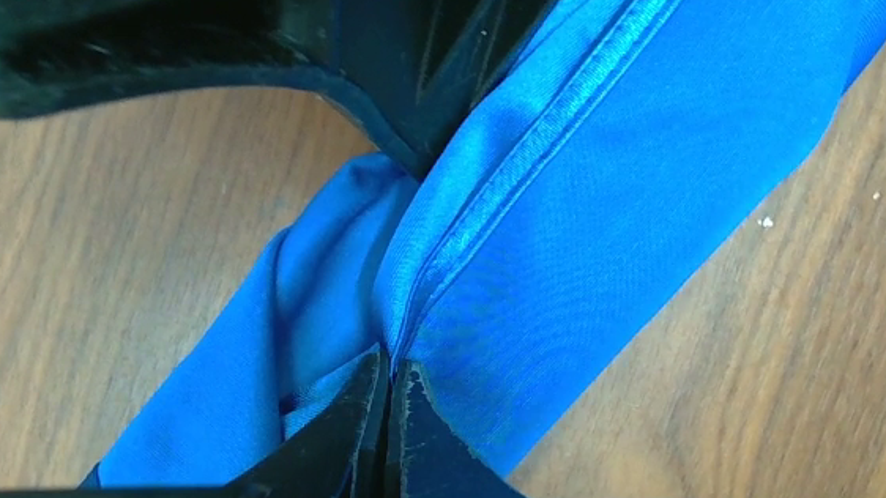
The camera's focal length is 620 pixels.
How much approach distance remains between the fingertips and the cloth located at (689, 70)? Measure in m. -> 0.052 m
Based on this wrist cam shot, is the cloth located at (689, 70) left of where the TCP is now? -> no
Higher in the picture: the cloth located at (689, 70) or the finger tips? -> the cloth located at (689, 70)
